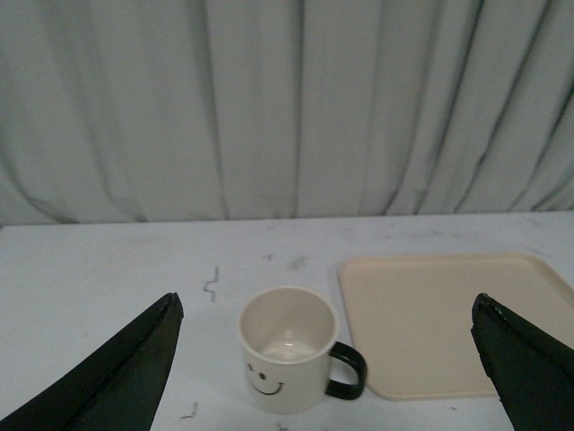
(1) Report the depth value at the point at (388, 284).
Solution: Around 49.0 cm.
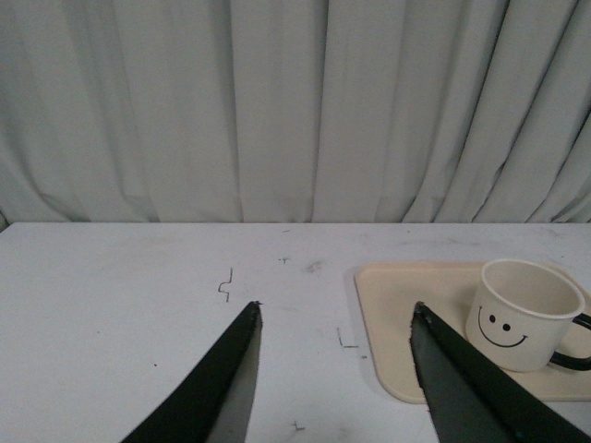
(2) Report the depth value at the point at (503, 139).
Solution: Around 54.0 cm.
